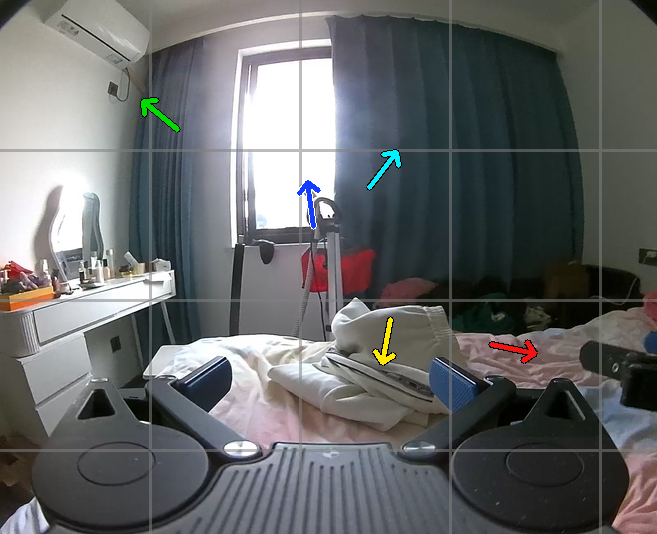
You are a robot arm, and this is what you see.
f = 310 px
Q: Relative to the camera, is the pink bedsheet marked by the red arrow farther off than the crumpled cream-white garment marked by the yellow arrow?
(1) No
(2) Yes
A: (2)
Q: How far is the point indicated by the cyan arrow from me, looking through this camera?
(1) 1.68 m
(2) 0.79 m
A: (1)
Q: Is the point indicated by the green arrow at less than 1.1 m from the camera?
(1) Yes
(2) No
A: (2)
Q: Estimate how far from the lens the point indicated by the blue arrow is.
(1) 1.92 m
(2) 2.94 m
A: (1)
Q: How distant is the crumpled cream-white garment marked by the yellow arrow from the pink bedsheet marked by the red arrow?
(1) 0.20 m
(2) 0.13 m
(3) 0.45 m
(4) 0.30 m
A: (3)
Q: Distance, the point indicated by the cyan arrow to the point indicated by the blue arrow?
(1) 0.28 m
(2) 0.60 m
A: (2)
